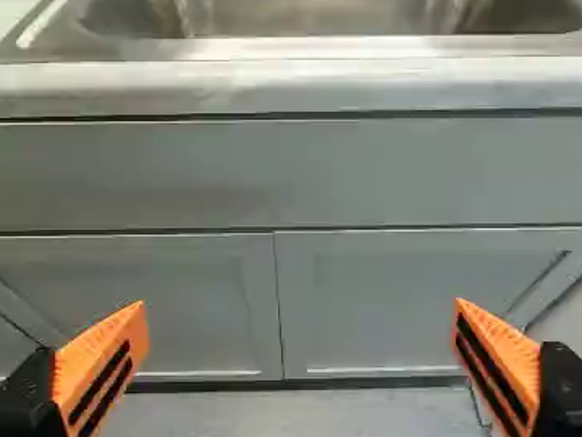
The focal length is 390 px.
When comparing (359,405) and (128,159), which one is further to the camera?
(359,405)

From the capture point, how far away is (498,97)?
330 millimetres

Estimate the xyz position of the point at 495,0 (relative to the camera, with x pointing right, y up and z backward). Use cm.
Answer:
(31.3, 33.3, -58.8)

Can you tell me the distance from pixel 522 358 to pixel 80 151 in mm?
384

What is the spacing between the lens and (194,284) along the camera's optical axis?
56.3cm

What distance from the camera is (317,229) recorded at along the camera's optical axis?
0.470 metres

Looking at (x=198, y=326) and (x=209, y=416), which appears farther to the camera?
(x=209, y=416)

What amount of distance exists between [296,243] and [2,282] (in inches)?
16.89

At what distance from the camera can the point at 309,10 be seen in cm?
70.7

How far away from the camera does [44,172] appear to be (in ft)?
1.271

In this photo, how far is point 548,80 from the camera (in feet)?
1.050

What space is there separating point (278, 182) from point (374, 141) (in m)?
0.105

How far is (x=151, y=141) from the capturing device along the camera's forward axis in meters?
0.361

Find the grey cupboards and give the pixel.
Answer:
[122,288]

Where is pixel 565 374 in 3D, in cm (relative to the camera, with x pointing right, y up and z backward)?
(8.4, -4.8, -11.6)

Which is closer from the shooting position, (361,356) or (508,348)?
(508,348)

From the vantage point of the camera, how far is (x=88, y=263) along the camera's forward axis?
0.517 meters

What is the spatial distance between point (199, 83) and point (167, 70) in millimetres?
30
